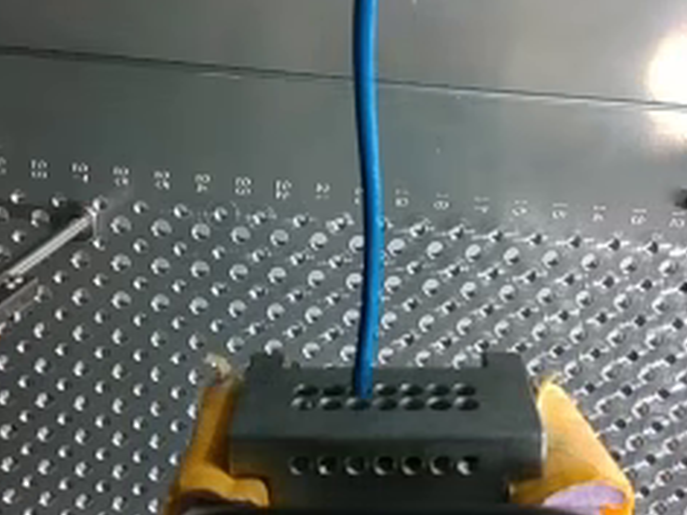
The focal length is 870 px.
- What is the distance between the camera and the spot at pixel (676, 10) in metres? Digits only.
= 0.413
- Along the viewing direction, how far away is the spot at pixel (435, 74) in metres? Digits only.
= 0.423
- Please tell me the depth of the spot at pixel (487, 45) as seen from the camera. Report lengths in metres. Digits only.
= 0.419
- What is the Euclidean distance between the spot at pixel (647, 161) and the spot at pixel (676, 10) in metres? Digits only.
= 0.071
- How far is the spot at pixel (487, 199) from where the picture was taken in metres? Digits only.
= 0.439
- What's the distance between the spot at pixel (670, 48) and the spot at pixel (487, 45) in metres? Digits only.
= 0.087
